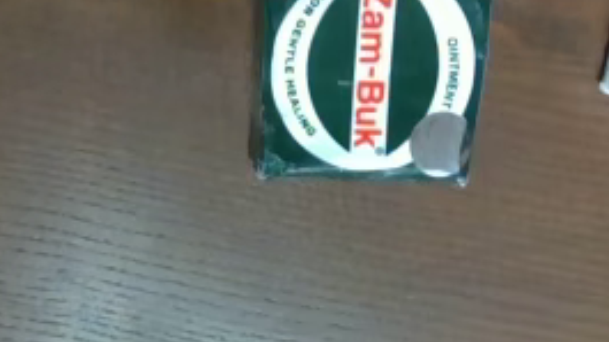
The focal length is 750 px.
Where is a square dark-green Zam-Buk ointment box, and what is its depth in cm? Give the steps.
Pixel: (375, 30)
Edge pixels: (263, 55), (483, 66)
Apparent size = √((483 − 263)² + (66 − 55)²) = 220 px
Actual size ≈ 5.9 cm
Distance from the camera = focal length × actual size ÷ apparent size = 750 × 5.9 ÷ 220 = 20.1 cm
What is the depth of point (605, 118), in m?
0.227
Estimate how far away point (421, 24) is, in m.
0.199
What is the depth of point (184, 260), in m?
0.244
